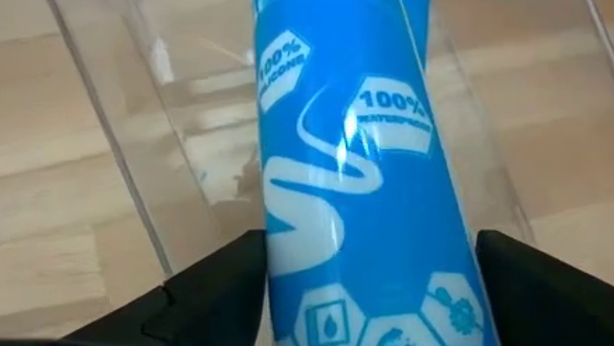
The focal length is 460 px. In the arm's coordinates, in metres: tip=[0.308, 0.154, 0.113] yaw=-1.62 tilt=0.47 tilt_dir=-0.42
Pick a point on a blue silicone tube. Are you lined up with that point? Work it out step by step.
Blue silicone tube: pixel (346, 154)
Spot straight below the gripper: (357, 250)
Error right in the image ~ -0.006 m
Error up in the image ~ 0.022 m
Image right, in the arm's axes = (cos(yaw), sin(yaw)) = (cos(-1.62), sin(-1.62)) = (-0.049, -0.999)
Image up, in the arm's axes = (-sin(yaw), cos(yaw)) = (0.999, -0.049)
Move = error right * image right + error up * image up = -0.006 * (-0.049, -0.999) + 0.022 * (0.999, -0.049) = (0.022, 0.005) m
New position = tip + move = (0.308, 0.154) + (0.022, 0.005) = (0.330, 0.159) m
Length of the move = sqrt(0.022**2 + 0.005**2) = 0.023 m
Lined up (within 0.02 m)? 0.023 >= 0.02, so no
